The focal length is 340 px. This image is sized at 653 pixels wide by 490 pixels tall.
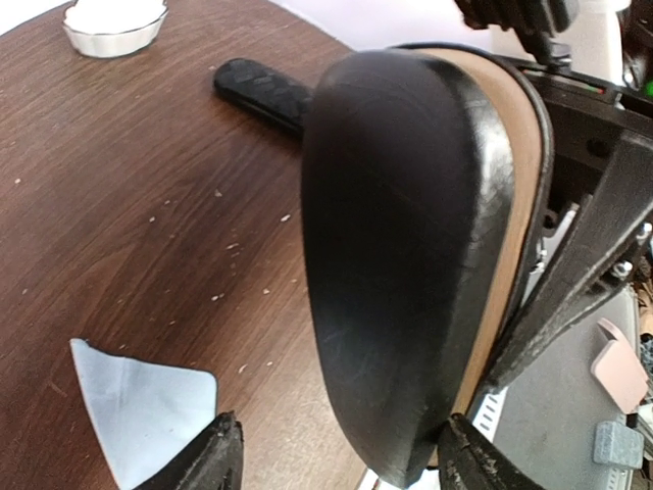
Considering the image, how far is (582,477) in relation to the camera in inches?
13.23

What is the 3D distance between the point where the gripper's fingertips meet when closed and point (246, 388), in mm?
176

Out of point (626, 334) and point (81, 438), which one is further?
point (626, 334)

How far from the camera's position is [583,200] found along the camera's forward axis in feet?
0.241

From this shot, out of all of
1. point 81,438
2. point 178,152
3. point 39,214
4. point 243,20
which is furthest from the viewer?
point 243,20

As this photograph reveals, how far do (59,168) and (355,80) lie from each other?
1.063 ft

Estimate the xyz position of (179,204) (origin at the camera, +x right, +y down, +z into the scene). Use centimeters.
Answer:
(-14.1, -4.5, 28.6)

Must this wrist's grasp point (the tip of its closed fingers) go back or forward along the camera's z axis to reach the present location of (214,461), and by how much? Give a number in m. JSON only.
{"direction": "back", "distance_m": 0.019}

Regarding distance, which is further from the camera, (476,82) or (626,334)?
(626,334)

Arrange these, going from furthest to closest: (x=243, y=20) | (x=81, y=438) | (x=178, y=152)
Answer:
(x=243, y=20) > (x=178, y=152) > (x=81, y=438)

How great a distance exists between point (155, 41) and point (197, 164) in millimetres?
230

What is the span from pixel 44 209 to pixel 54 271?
0.062m

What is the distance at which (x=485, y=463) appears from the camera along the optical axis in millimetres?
63

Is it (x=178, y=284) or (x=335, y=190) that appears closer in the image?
(x=335, y=190)

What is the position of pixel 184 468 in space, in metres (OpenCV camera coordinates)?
(-0.034, 0.047, 0.061)

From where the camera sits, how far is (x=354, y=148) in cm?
6.8

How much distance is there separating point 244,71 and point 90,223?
23.2 centimetres

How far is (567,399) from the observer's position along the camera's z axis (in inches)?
15.02

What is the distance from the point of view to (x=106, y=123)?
28.4 centimetres

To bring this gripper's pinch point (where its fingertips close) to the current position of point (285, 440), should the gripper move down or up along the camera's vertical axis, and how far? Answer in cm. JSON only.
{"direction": "down", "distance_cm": 9.1}

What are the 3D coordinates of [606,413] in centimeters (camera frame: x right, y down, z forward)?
(45.3, 26.5, 40.9)

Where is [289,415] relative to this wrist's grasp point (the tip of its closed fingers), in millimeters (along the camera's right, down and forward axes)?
(-38, 74, 157)

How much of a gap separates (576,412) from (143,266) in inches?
22.37

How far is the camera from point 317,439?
9.84 inches

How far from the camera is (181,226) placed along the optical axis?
279 mm

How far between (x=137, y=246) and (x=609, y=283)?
1.006ft

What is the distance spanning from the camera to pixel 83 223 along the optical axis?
0.240 metres
